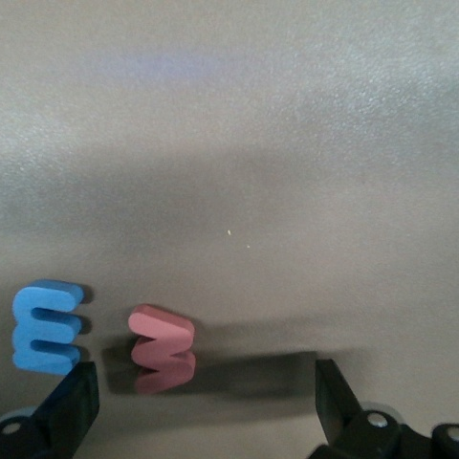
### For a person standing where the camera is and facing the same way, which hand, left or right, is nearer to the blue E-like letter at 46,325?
left

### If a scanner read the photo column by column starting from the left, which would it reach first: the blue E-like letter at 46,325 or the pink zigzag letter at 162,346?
the blue E-like letter

